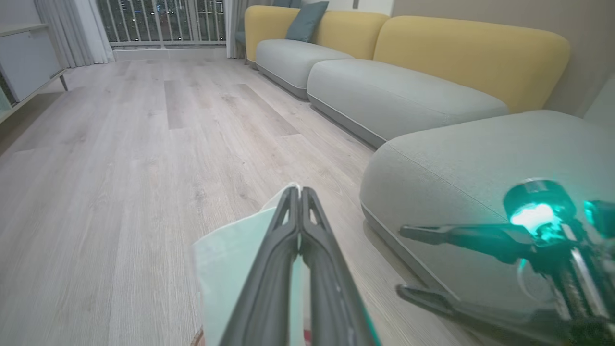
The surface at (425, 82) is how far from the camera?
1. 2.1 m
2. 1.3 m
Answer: 2
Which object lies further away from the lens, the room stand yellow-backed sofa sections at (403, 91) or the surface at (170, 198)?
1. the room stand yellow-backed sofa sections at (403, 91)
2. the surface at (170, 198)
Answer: 1
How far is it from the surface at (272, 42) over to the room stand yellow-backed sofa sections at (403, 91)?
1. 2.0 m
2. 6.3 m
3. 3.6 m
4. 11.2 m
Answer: 1
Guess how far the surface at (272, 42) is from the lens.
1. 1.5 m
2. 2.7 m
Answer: 2
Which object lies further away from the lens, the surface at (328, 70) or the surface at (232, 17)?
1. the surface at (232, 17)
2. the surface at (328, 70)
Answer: 1
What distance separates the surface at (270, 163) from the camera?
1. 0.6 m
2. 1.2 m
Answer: 2
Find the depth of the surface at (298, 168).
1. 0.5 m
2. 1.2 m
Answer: 2
